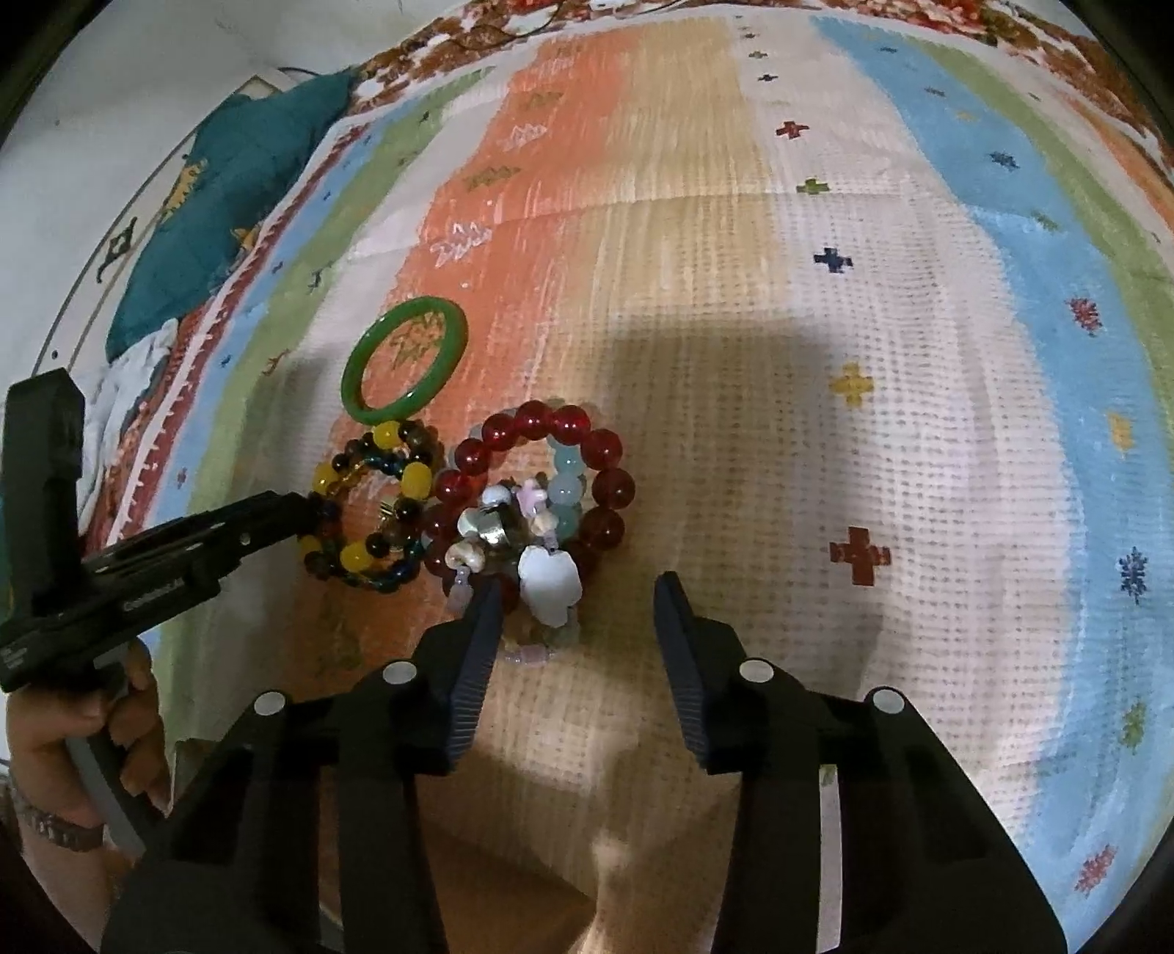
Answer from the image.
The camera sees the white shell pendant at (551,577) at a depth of 121 millimetres.
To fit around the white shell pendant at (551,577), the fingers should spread 17 millimetres.
